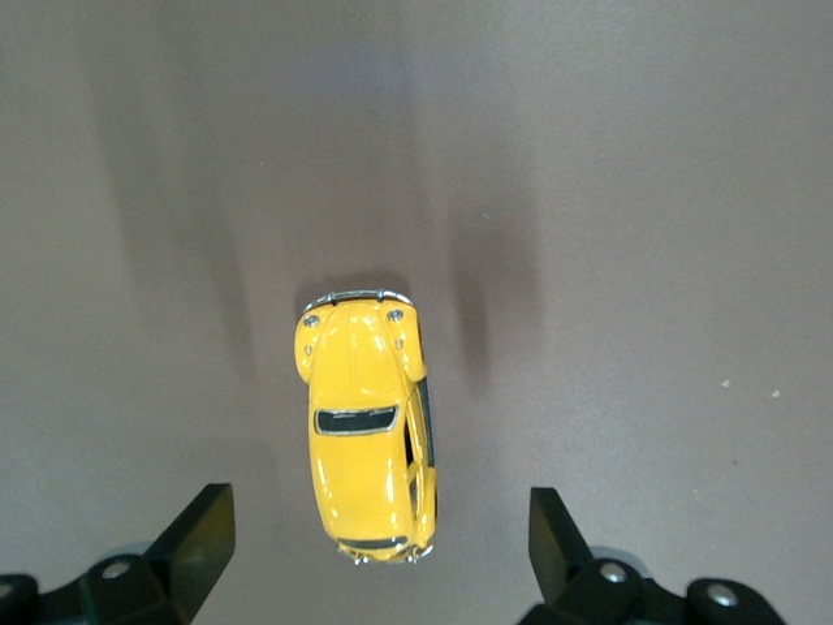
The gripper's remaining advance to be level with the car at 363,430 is 13 mm.
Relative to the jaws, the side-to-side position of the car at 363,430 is 8 mm left.
